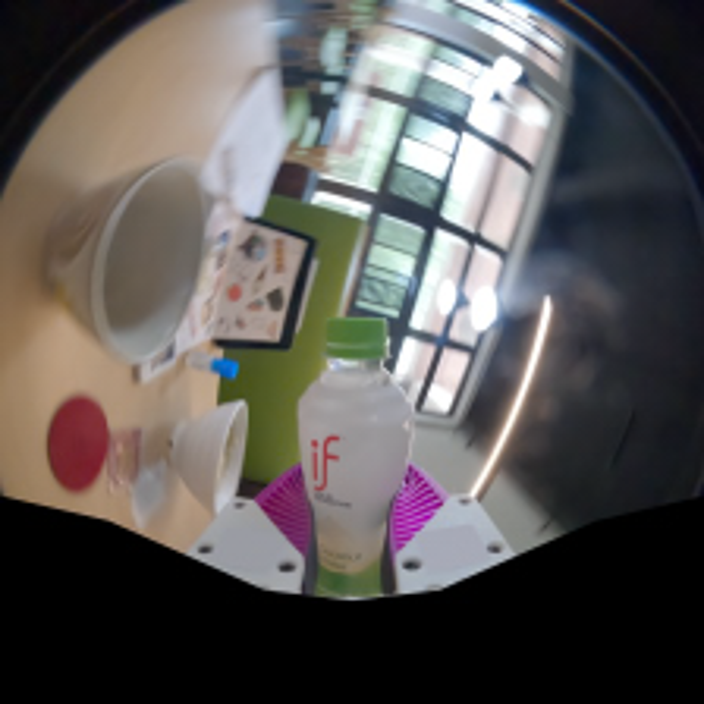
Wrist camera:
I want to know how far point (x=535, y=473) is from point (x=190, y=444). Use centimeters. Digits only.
291.0
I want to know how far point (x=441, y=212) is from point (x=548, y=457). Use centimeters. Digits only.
281.7
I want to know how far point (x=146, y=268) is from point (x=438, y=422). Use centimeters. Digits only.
353.6
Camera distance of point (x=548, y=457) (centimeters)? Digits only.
200.1
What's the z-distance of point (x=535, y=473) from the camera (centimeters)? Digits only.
206.9
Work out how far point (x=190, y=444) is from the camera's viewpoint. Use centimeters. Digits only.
30.6
